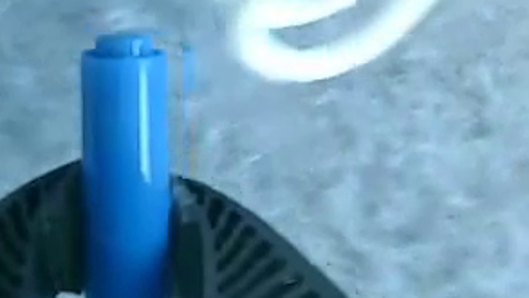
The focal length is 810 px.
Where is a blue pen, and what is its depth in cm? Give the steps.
Pixel: (127, 197)
Endpoints: (85, 251), (168, 251)
Size in pixels = 168 - 85 = 83 px
Actual size: about 1.2 cm
Distance = focal length * actual size / size in pixels = 810 * 1.2 / 83 = 11.7 cm
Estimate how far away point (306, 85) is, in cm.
19.6
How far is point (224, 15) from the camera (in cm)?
19.2
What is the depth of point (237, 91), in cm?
19.2
